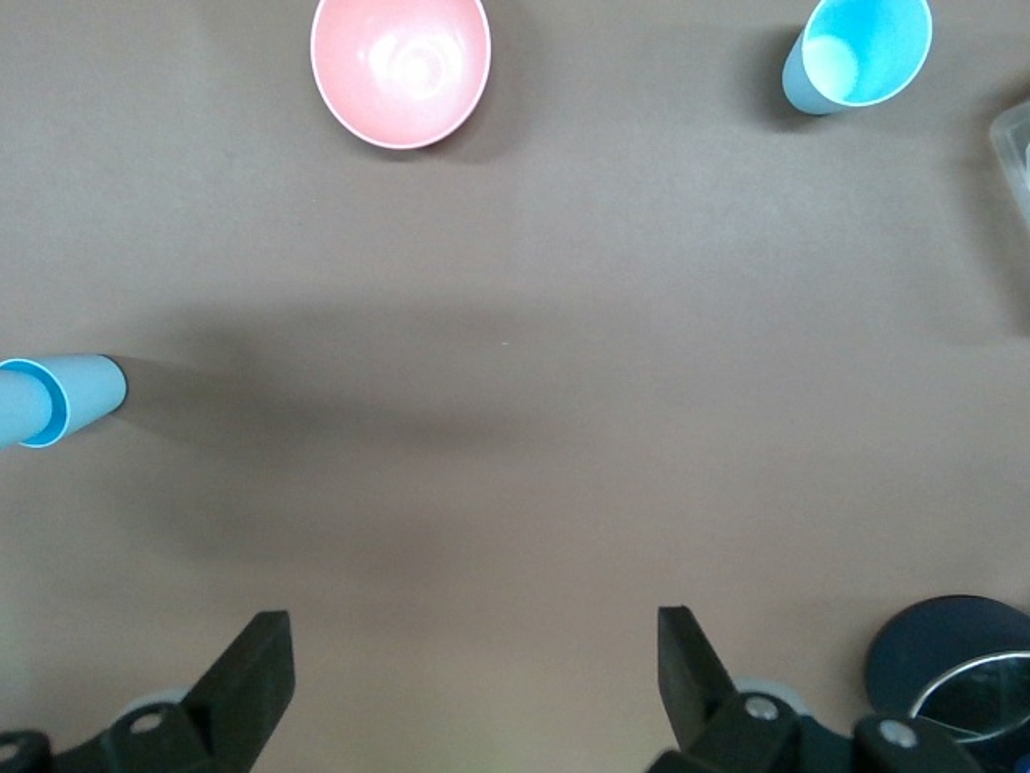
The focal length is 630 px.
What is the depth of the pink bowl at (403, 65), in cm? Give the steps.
Physical size ≈ 13.0 cm
Edges: (314, 74), (486, 74)
Size in the image = 486 − 314 = 172 px
Depth = focal length × physical size / size in the image = 630 × 13.0 / 172 = 47.6 cm
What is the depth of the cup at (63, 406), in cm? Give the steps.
Physical size ≈ 7.2 cm
Edges: (63, 356), (63, 437)
Size in the image = 437 − 356 = 81 px
Depth = focal length × physical size / size in the image = 630 × 7.2 / 81 = 56.0 cm
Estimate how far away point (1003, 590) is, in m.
0.544
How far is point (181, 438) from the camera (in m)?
0.605
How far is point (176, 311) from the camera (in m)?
0.574
